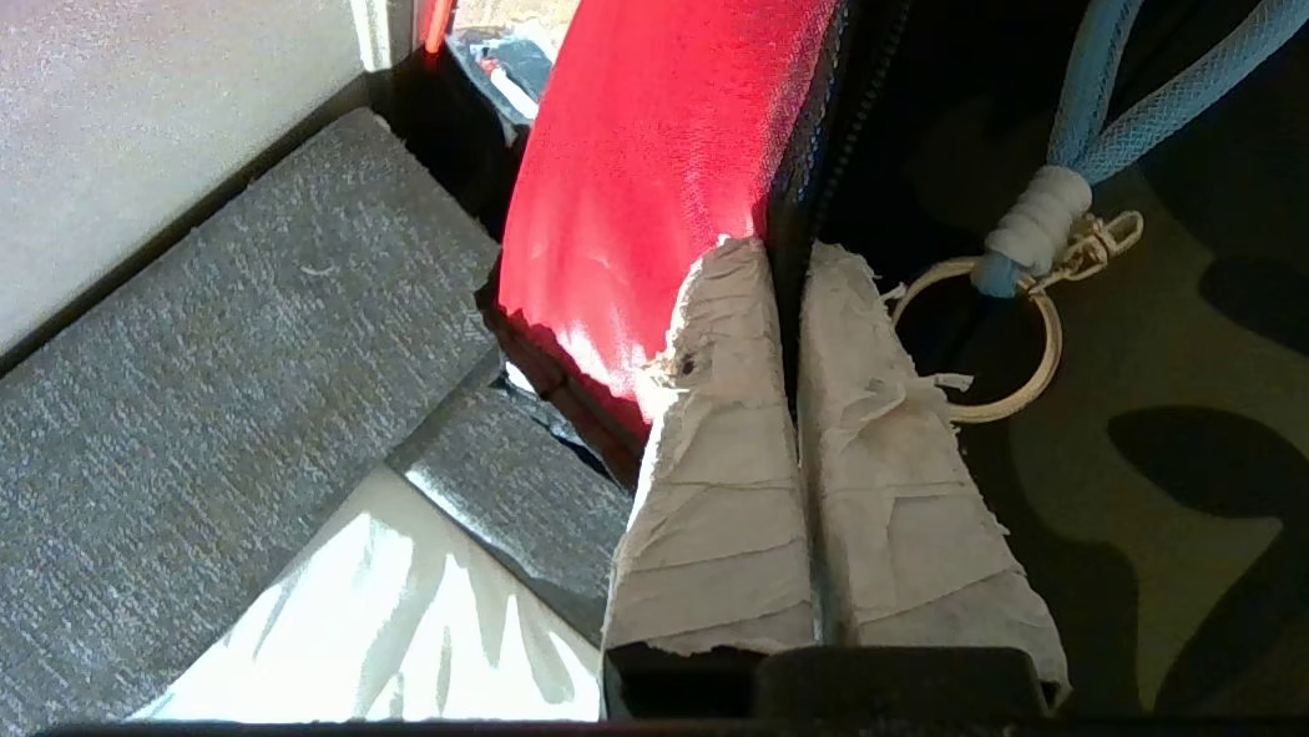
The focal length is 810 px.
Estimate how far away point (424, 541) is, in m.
0.77
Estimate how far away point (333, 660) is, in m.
0.74
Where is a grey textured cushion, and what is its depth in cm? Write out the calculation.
Pixel: (136, 475)
Opposite edges: (70, 327), (267, 581)
Size in the image = √((267 - 70)² + (581 - 327)²) = 321 px
True size ≈ 26.2 cm
Distance from the camera = focal length × true size / size in the image = 810 × 26.2 / 321 = 66.1 cm
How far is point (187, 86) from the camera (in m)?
0.45
